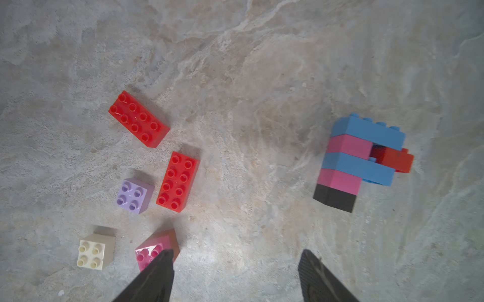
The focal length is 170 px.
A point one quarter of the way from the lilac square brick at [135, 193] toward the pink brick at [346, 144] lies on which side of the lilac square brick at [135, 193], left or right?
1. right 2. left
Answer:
1
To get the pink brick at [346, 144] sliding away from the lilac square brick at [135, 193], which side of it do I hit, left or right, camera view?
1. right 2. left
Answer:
2
